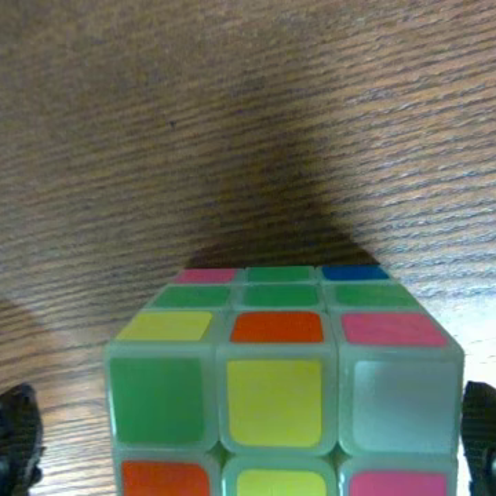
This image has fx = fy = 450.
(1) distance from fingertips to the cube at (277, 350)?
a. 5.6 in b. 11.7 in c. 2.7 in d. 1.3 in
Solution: d
